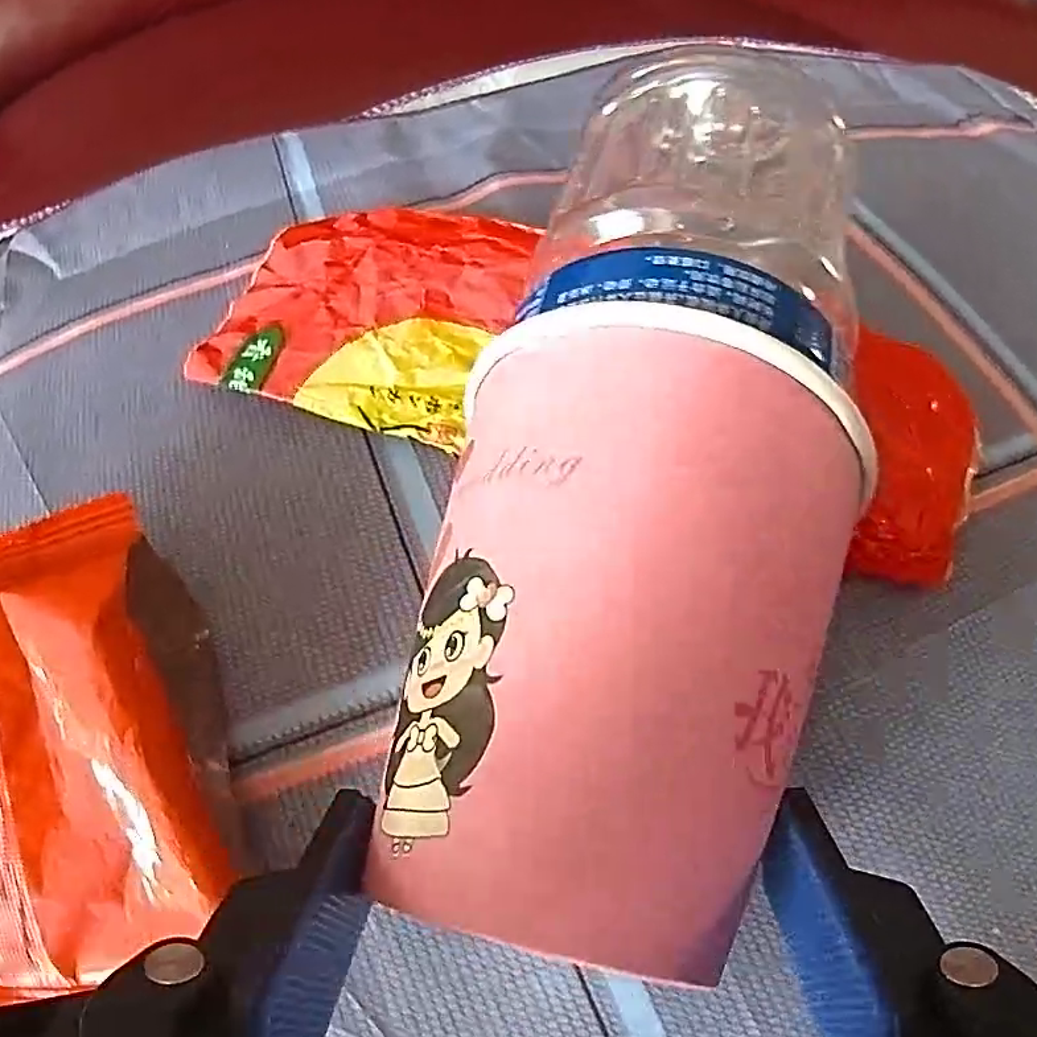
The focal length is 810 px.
For a two-finger grasp, how wide is the pink cup? (Unit: millimetres) Roughly is fine. Digits only.
Answer: 54
